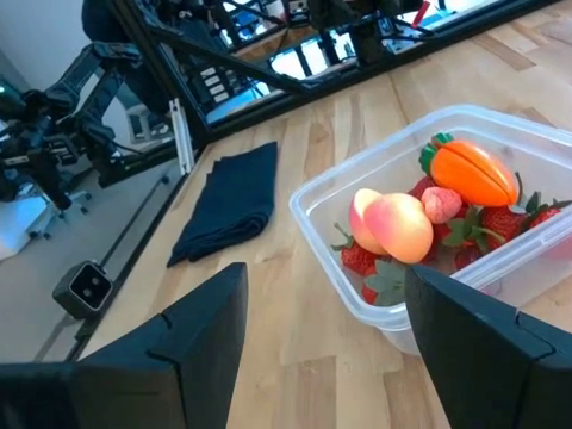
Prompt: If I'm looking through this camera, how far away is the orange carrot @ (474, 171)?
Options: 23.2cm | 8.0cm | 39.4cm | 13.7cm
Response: 23.2cm

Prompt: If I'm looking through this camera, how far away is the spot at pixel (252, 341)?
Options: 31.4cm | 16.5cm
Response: 31.4cm

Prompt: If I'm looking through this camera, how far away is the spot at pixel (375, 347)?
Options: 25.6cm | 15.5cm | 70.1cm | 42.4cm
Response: 25.6cm

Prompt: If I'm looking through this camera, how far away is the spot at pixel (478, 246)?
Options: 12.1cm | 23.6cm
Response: 23.6cm

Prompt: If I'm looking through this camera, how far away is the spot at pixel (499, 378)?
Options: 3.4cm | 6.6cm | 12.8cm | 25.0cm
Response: 6.6cm

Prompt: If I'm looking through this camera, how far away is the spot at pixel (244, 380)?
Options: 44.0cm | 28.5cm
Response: 28.5cm

